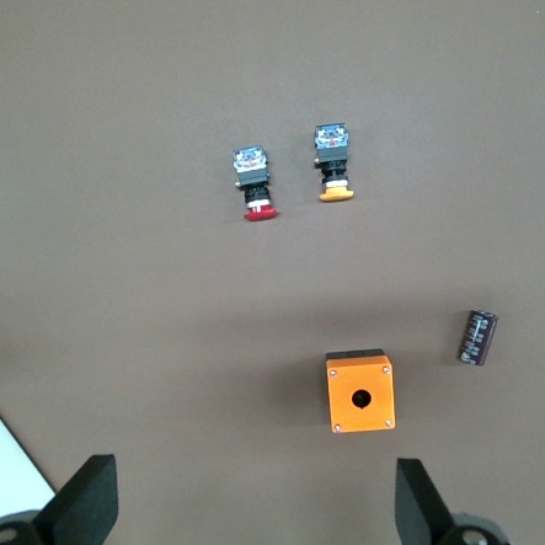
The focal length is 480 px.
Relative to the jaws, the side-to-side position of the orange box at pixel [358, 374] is 88 mm right.
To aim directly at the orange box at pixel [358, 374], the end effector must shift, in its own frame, down.
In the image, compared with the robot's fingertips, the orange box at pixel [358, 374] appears higher.
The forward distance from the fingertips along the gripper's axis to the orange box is 362 mm.
